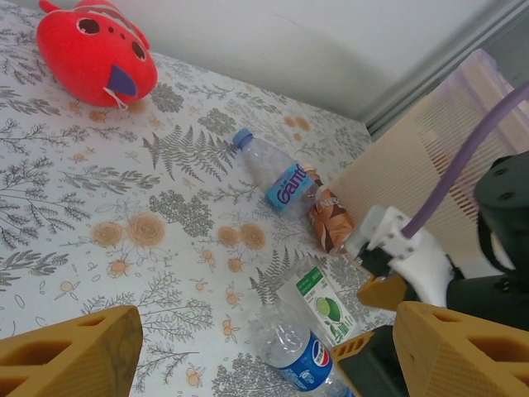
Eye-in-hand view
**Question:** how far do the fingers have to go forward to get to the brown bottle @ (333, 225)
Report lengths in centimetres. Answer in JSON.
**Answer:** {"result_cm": 35.6}

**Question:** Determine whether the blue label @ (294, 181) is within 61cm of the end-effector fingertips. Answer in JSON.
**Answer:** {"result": true}

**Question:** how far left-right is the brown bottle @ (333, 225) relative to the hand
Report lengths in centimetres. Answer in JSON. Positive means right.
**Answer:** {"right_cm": 10.3}

